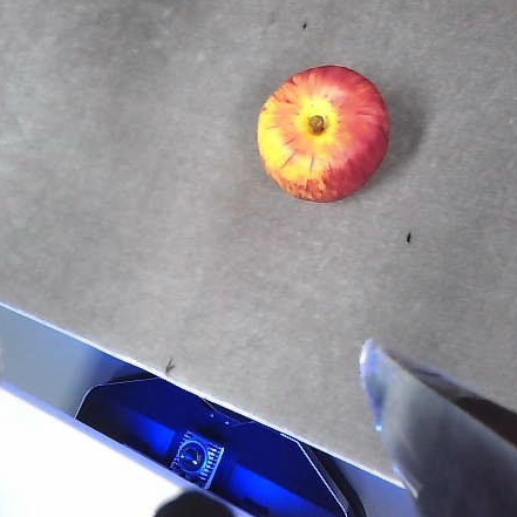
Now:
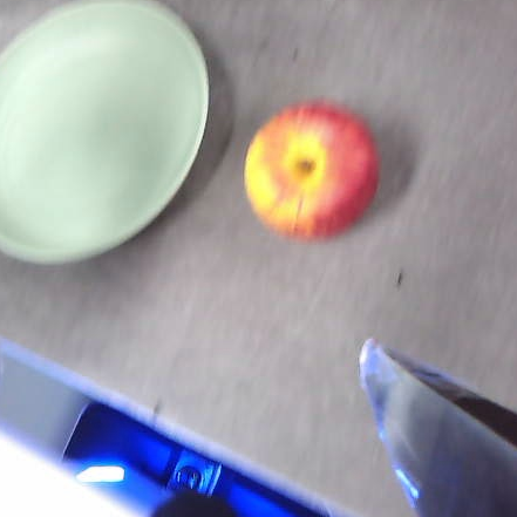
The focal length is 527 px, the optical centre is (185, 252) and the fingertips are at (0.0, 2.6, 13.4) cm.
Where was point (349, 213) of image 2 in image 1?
[359, 174]
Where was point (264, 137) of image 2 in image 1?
[276, 99]
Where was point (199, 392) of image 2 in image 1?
[211, 350]
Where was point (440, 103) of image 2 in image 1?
[448, 67]
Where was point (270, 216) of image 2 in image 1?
[281, 176]
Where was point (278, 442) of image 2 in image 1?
[289, 393]
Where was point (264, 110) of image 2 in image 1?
[274, 77]
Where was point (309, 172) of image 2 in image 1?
[320, 133]
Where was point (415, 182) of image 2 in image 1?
[424, 143]
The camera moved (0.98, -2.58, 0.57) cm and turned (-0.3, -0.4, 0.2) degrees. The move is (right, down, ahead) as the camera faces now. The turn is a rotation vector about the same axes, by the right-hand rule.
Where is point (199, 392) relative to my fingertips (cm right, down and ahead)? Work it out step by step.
Match in image 1: (211, 350)
Lens distortion: small
Without the rotation = (211, 350) rotated by (0.3, 0.4, -0.2) degrees = (215, 347)
Disparity in y = 347 - 392 = -45 px
Pixels from centre = 347 - 252 = 95 px
Depth = (focal length * move down - pixels from centre * move ahead) / disparity = (527 * (-2.58) - 95 * 0.57) / (-45) = (-1359.66 - 54.15) / (-45) = -1413.81 / (-45) = 31.4 cm
Right of the camera = (x - centre x) * depth / focal length = (199 - 185) * 31.4 / 527 = 0.8 cm
Down from the camera = (y - centre y) * depth / focal length = (392 - 252) * 31.4 / 527 = 8.3 cm
Offset = (right, down, depth) - fingertips = (0.8, 8.3, 31.4) - (0.0, 2.6, 13.4) = (0.8, 5.7, 18.0) cm
Would the fingertips close on that exact spot? no
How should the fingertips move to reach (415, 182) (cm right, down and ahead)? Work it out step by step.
Match in image 1: (424, 143)
Lens distortion: small
Without the rotation = (424, 143) rotated by (0.3, 0.4, -0.2) degrees = (428, 139)
Disparity in y = 139 - 182 = -43 px
Pixels from centre = 139 - 252 = -113 px
Depth = (focal length * move down - pixels from centre * move ahead) / disparity = (527 * (-2.58) - (-113) * 0.57) / (-43) = (-1359.66 - (-64.41)) / (-43) = -1295.25 / (-43) = 30.1 cm
Right of the camera = (x - centre x) * depth / focal length = (415 - 185) * 30.1 / 527 = 13.1 cm
Down from the camera = (y - centre y) * depth / focal length = (182 - 252) * 30.1 / 527 = -4.0 cm
Offset = (right, down, depth) - fingertips = (13.1, -4.0, 30.1) - (0.0, 2.6, 13.4) = (13.1, -6.6, 16.7) cm
Would the fingertips close on that exact spot? no
